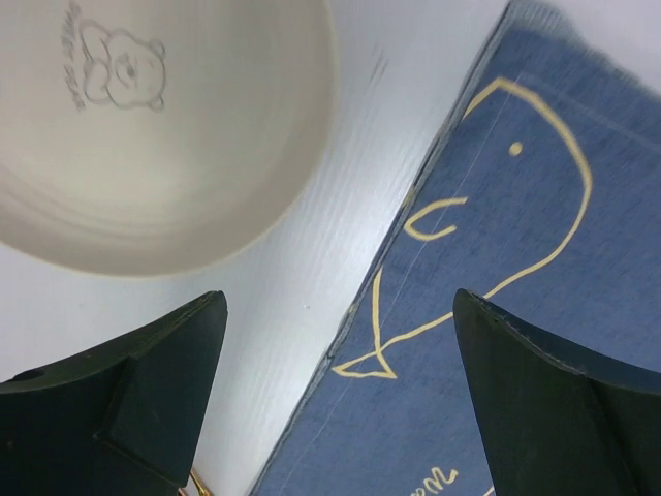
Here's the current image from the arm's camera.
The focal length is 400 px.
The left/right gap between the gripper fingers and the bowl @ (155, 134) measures ninety-two millimetres to the left.
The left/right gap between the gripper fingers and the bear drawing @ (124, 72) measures one hundred one millimetres to the left.
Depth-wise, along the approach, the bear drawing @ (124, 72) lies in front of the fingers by one hundred millimetres.
